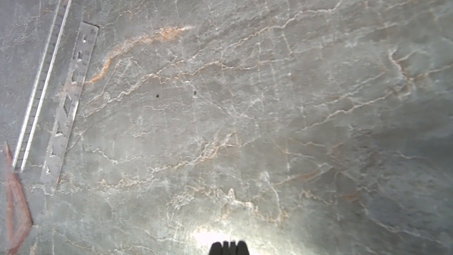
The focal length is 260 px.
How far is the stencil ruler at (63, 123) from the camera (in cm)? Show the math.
Physical size ≈ 16.0 cm
Edges: (47, 185), (89, 24)
Size in the image = √((89 − 47)² + (185 − 24)²) = 166 px
Distance from the camera = focal length × physical size ÷ size in the image = 260 × 16.0 ÷ 166 = 25.1 cm
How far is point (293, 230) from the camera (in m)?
0.139
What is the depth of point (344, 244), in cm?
12.7
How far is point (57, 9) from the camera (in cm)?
28.2
